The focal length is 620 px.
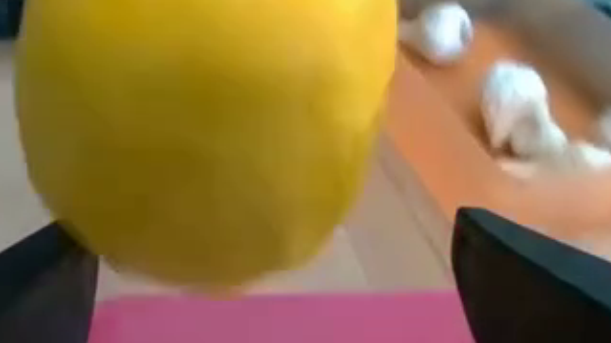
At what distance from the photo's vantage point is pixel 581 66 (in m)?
0.518

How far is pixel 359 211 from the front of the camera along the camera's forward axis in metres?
0.402

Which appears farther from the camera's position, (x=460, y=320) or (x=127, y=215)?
(x=460, y=320)

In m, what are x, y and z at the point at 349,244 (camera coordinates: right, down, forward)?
(0.024, 0.043, 0.381)

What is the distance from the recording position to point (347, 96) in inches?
3.20

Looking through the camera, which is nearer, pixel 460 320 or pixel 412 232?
pixel 460 320

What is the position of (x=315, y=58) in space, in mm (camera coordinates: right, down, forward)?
(1, -14, 76)

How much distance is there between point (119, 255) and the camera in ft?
0.289

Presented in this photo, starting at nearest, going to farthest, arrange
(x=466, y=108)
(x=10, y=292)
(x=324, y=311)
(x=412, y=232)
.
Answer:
(x=10, y=292)
(x=324, y=311)
(x=412, y=232)
(x=466, y=108)

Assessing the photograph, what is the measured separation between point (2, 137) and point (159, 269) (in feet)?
1.184

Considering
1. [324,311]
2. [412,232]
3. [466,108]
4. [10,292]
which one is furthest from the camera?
[466,108]

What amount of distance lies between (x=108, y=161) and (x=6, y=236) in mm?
304

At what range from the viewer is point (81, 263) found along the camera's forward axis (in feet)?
0.305

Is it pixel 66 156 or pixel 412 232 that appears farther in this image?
pixel 412 232

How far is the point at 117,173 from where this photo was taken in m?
0.079

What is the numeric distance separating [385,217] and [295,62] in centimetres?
33.3

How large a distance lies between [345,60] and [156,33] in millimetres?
24

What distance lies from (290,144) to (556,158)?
1.274ft

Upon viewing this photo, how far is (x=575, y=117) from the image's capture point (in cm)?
49.8

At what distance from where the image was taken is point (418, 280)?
371 millimetres

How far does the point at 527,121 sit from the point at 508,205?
0.343 ft

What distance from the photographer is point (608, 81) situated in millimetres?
496

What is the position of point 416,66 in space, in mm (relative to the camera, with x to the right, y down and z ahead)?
(89, -87, 529)
